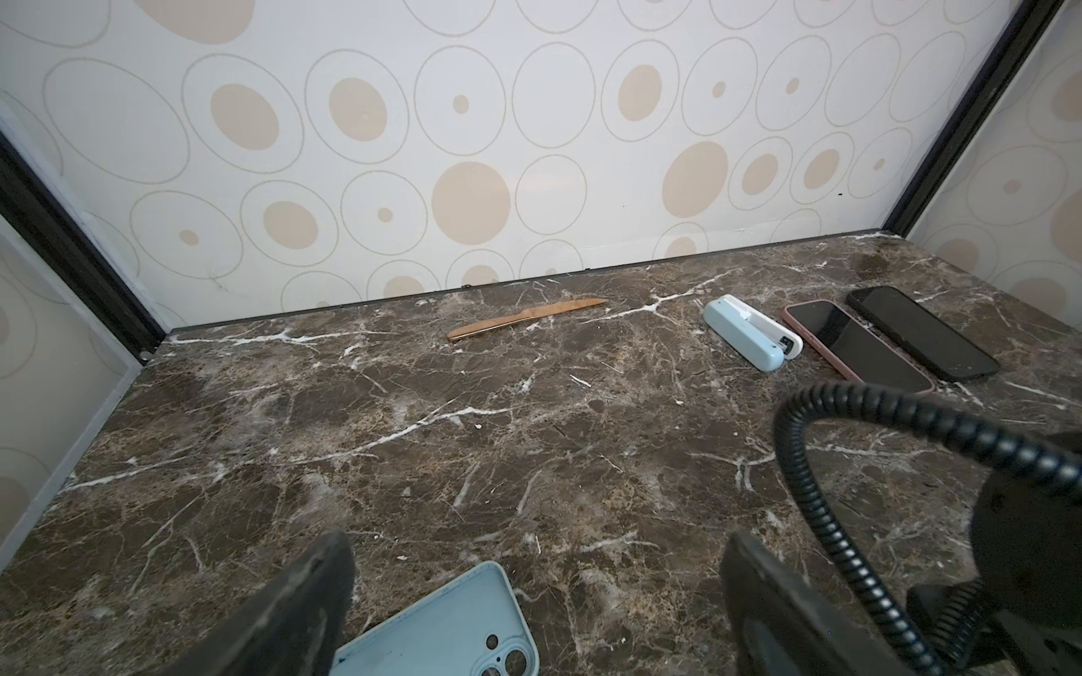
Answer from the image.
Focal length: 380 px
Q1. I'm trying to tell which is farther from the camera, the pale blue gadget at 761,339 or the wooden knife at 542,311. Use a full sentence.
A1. For the pale blue gadget at 761,339 versus the wooden knife at 542,311, the deeper object is the wooden knife.

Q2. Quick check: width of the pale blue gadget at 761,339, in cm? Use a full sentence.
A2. Edge to edge, the pale blue gadget at 761,339 spans 5.4 cm.

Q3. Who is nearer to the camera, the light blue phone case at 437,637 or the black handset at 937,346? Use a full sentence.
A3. The nearer to the camera, of the light blue phone case at 437,637 and the black handset at 937,346, is the light blue phone case.

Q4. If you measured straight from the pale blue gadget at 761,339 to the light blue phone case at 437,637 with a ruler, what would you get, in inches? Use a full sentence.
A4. The segment joining the pale blue gadget at 761,339 and the light blue phone case at 437,637 has a length of 15.7 in.

